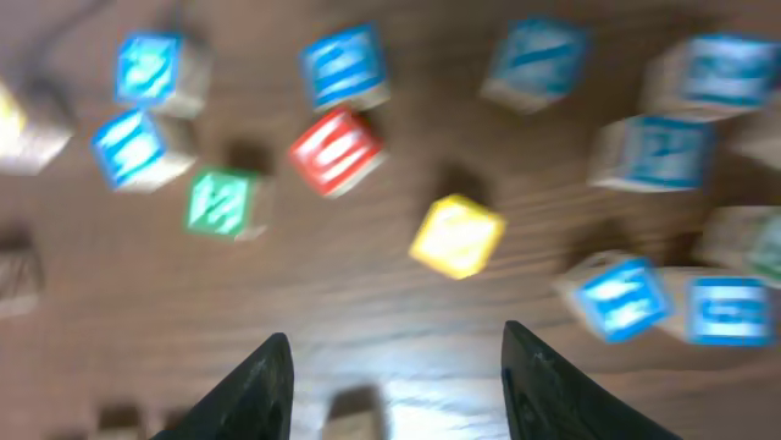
How far are the pincers' tips from the green-lettered cube @ (228, 208), in inches? A rough figure will do. Digits only.
5
To get the tool pointing straight at the block @ (541, 54), which way do I go and by how much, in inches? A rough figure will do.
right: 3, up: 3
After going 7 inches forward, am I still short of the block @ (541, 54)?
No.
